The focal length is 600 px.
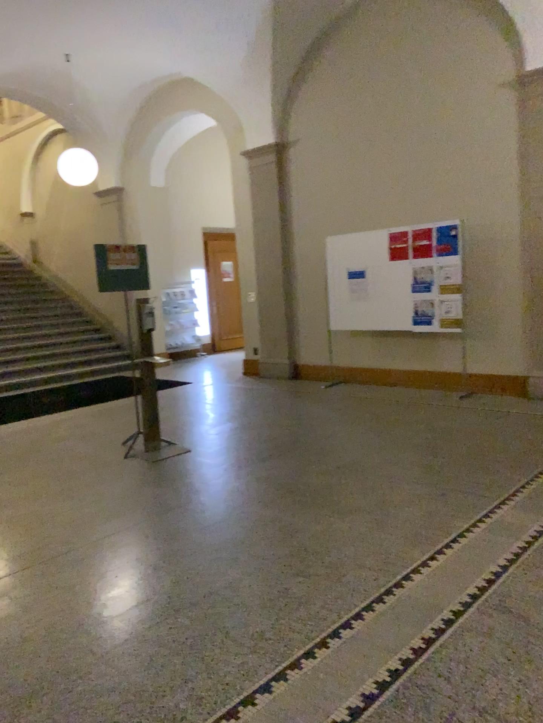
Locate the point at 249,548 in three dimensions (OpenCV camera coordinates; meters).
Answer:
(-0.11, 1.03, 3.19)

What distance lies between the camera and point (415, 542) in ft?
10.2

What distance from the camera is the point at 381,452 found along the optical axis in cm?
473

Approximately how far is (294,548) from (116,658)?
1120 mm

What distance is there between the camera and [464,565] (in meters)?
2.79

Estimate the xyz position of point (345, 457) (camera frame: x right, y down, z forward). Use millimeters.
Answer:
(577, 803, 4656)

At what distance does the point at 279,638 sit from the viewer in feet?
7.73

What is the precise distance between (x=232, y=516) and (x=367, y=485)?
3.15 ft

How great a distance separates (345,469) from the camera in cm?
439

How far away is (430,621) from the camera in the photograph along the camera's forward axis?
2406 millimetres

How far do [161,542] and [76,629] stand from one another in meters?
0.84

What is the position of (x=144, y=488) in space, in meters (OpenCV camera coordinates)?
(-0.89, 0.95, 4.24)

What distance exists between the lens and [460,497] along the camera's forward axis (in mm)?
3662

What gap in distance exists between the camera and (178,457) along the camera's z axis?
492 centimetres

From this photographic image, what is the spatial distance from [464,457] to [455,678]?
8.11ft

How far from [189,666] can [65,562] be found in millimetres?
1222

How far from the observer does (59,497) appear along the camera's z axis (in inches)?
164
